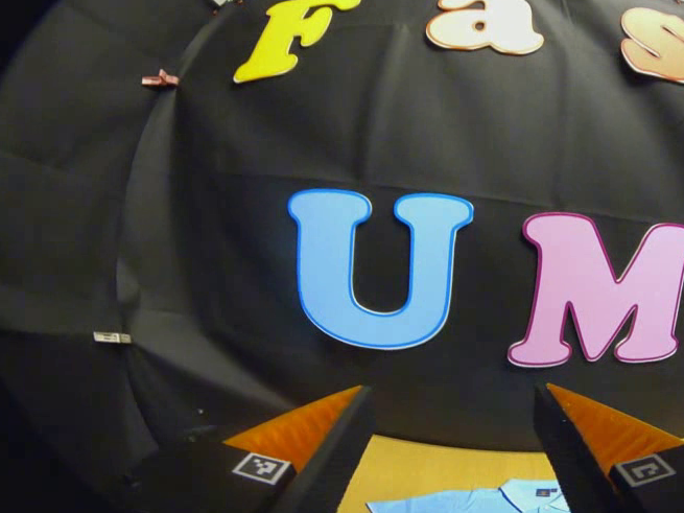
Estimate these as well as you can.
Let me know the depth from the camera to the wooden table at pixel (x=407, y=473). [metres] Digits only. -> 0.557
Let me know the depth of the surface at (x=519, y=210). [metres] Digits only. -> 0.443
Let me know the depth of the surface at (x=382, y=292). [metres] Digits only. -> 0.545
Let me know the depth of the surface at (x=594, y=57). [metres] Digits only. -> 0.374
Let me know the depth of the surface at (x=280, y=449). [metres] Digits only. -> 0.094
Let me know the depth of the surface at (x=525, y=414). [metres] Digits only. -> 0.519
